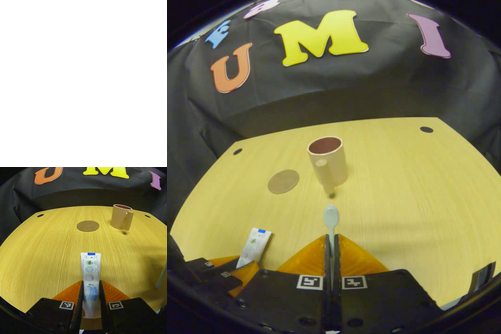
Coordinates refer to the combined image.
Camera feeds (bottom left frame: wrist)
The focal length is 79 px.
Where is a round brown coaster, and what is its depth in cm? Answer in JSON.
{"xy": [87, 225], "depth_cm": 30.0}
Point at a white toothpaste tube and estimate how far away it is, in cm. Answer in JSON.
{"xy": [90, 270], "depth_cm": 13.8}
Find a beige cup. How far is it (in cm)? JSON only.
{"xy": [121, 218], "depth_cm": 24.9}
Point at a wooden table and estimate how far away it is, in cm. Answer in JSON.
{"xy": [34, 258], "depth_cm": 19.0}
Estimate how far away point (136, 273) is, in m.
0.167
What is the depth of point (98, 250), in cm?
21.5
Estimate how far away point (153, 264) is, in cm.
18.1
